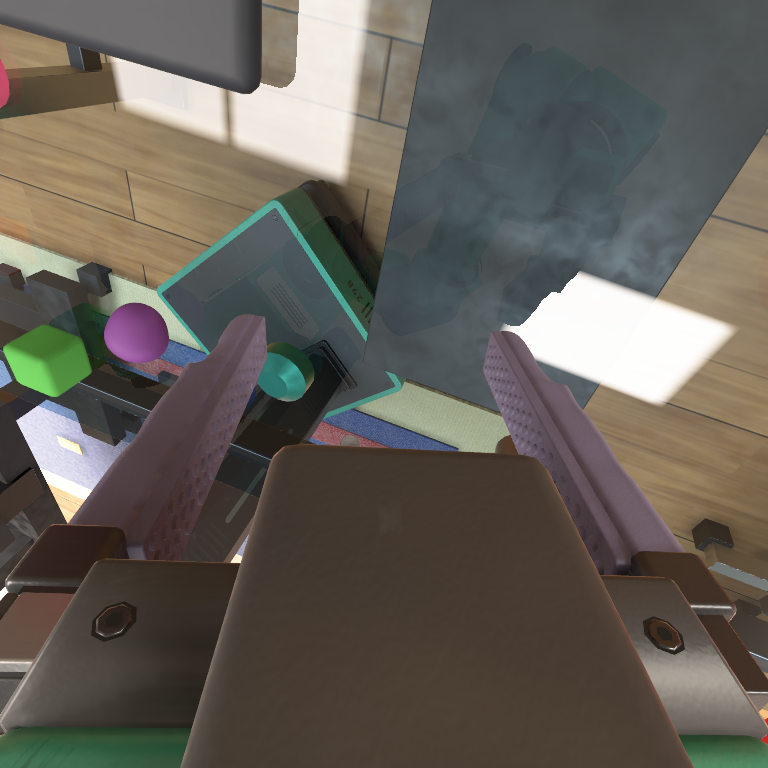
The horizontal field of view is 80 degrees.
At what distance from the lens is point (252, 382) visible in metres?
0.145

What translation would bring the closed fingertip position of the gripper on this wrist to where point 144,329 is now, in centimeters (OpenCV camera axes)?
(-11.7, -1.2, 5.8)

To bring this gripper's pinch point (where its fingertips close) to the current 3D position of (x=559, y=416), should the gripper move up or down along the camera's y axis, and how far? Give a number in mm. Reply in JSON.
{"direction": "down", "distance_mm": 23}

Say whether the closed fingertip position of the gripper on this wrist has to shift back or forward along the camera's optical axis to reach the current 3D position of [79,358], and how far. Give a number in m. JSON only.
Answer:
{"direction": "forward", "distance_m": 0.110}

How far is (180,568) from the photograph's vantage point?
6.0 cm

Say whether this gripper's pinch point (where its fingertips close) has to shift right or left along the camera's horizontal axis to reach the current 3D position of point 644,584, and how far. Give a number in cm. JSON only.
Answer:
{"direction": "right", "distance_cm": 3.9}

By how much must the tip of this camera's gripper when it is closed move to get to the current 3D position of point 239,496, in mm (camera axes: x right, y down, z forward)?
(-206, 177, 488)

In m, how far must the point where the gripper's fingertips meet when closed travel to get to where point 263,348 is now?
0.041

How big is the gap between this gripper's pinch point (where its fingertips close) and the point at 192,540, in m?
0.523

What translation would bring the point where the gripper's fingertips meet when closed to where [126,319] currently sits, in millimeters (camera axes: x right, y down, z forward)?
(-125, -17, 57)

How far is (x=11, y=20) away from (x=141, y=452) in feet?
0.562

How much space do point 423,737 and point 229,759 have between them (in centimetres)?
1.1

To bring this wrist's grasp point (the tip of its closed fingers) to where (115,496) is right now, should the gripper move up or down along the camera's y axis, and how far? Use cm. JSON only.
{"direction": "down", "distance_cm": 3.5}

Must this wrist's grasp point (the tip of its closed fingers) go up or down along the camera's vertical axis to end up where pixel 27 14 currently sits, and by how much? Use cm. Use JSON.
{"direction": "up", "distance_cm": 10.9}

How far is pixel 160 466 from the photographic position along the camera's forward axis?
9.0cm

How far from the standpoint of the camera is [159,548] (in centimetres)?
8.2

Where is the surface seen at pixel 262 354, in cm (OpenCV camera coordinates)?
(-4.3, -1.0, 16.1)

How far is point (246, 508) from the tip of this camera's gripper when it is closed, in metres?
0.565

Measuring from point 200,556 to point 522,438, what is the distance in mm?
568

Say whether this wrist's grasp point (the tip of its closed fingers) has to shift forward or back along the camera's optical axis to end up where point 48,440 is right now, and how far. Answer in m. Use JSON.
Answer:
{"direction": "forward", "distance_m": 1.922}
